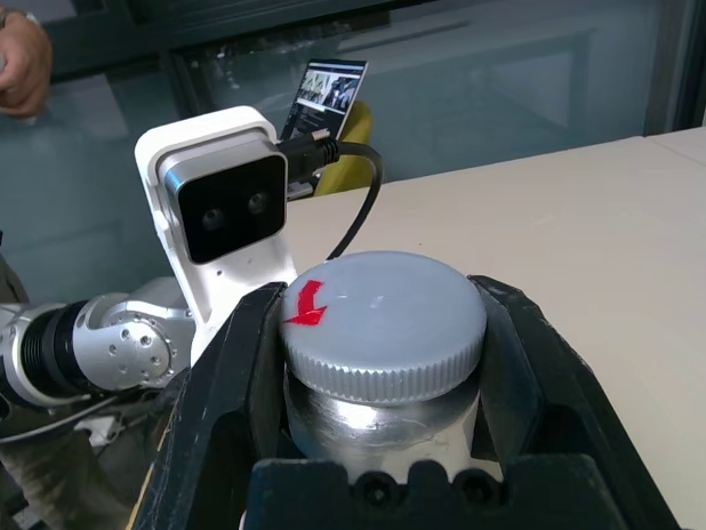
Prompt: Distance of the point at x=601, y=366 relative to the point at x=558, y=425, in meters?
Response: 0.266m

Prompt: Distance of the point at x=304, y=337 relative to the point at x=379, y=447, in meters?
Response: 0.032m

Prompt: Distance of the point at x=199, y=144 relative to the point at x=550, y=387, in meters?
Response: 0.143m

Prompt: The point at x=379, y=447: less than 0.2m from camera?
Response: yes

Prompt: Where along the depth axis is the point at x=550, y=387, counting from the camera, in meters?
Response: 0.084m

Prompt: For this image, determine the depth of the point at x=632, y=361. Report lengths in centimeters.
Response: 30.8cm

